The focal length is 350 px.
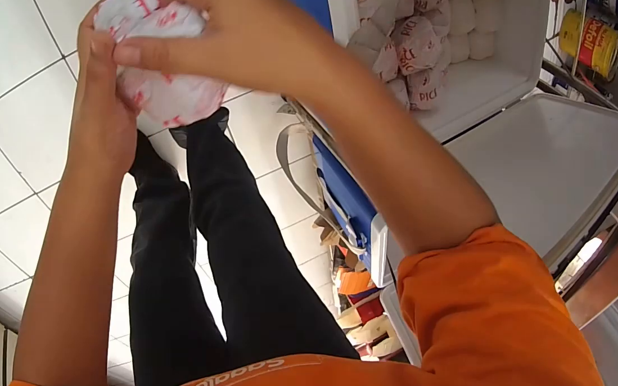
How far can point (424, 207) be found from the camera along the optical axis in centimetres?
23.5

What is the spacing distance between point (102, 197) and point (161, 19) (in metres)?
0.126

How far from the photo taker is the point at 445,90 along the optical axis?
1.992 feet

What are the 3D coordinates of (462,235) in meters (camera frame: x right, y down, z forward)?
(0.118, 0.034, 0.244)

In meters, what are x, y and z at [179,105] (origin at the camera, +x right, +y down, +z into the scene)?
(-0.083, -0.056, 0.207)

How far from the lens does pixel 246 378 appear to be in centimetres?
22.9

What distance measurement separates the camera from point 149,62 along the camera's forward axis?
0.160m

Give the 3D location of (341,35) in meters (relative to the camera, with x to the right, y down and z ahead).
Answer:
(0.042, -0.180, 0.369)

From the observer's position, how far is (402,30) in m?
0.470

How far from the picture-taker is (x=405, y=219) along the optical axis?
25.4 centimetres

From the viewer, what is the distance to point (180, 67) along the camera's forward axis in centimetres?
16.9

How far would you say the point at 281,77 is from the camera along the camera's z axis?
0.602ft

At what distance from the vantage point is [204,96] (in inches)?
8.15

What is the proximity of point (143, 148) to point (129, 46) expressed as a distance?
0.766m
